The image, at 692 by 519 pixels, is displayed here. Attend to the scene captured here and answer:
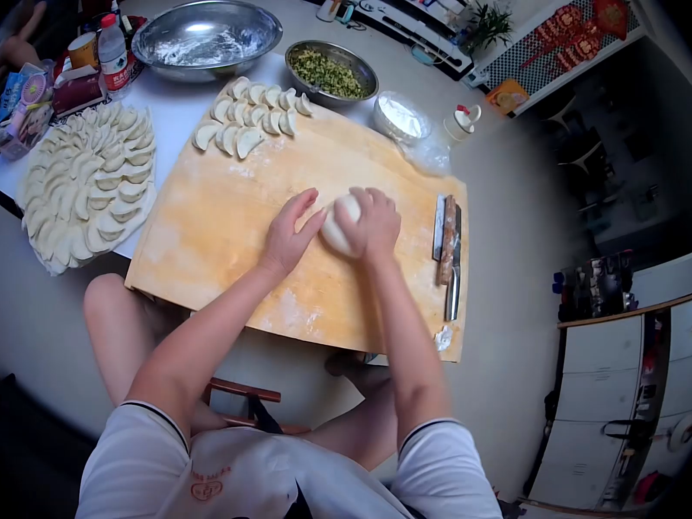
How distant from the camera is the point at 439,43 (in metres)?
1.528

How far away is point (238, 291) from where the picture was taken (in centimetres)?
33.7

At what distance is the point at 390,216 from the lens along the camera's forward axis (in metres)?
0.449

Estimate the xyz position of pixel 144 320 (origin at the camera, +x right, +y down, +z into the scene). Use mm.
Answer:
(-338, 106, 344)

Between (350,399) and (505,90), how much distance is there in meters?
2.967

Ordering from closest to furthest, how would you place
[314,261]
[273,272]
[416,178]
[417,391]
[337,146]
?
[417,391] → [273,272] → [314,261] → [337,146] → [416,178]

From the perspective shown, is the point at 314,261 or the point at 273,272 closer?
the point at 273,272

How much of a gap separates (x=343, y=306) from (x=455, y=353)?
0.310m

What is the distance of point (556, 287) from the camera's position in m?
1.893

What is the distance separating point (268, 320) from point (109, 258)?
0.396m

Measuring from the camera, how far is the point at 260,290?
1.200 ft

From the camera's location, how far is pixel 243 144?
418 mm

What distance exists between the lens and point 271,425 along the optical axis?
417mm

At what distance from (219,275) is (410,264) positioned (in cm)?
37.9

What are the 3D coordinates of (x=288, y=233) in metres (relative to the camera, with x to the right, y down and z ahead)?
(-0.081, -0.037, 0.368)

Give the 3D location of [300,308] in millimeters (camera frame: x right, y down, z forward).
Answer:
(-74, 81, 426)

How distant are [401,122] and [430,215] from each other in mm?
281

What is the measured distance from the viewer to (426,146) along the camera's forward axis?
635 mm

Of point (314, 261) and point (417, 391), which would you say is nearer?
point (417, 391)

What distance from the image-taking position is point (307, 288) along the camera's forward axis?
0.440 meters

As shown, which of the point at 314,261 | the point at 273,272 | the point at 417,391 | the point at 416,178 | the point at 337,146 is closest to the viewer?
the point at 417,391

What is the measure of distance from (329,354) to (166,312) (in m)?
0.582

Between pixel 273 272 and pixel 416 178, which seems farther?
pixel 416 178
